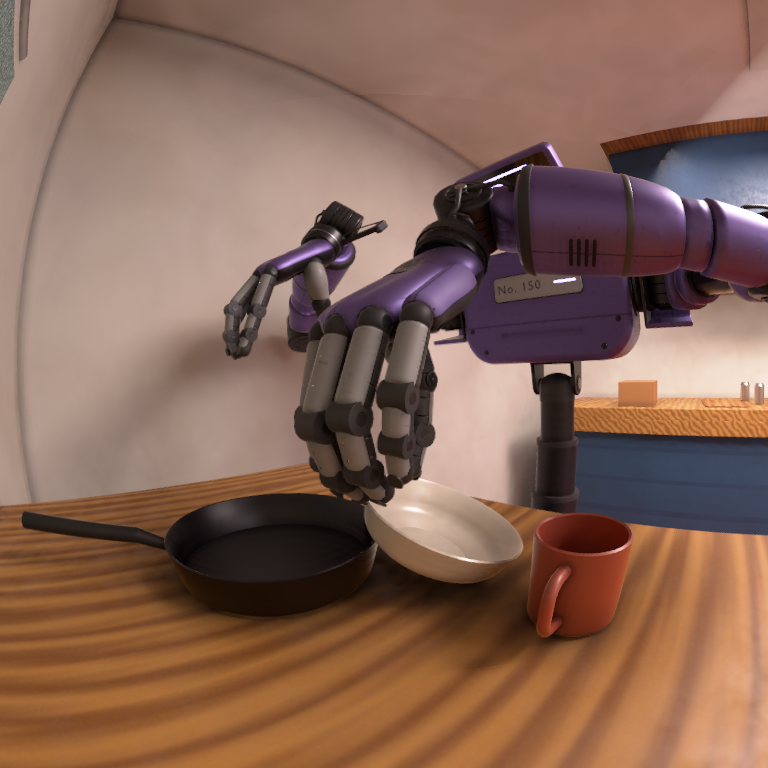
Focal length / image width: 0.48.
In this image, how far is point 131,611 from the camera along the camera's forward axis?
0.844ft

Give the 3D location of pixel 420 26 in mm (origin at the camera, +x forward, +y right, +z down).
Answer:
(1016, 152, -1489)

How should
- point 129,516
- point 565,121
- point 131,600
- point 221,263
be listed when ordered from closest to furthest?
point 131,600, point 129,516, point 221,263, point 565,121

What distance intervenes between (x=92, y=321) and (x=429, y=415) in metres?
1.009

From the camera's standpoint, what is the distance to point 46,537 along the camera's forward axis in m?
0.358

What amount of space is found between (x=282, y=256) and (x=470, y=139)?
194.3cm

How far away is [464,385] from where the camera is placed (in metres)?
2.054

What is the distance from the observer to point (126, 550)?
382 mm

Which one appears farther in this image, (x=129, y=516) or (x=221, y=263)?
(x=221, y=263)

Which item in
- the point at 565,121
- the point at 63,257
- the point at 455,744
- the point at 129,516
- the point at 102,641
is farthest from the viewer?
the point at 565,121

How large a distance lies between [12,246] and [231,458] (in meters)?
0.935

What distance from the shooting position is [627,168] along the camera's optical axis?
5.796 ft

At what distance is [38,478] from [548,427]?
1.480 m

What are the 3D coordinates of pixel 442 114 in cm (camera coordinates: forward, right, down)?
(166.8, 32.8, -151.2)

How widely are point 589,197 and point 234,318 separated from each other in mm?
579

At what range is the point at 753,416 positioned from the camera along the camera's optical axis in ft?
3.859

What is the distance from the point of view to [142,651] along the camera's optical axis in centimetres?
20.6

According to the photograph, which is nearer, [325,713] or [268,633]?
[325,713]

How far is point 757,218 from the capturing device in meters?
0.240

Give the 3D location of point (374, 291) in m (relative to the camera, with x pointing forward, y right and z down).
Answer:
(0.304, -0.008, -0.078)

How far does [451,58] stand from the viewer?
47.71 inches

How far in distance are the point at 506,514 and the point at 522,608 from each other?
25.1 centimetres

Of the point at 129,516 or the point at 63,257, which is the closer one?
the point at 129,516
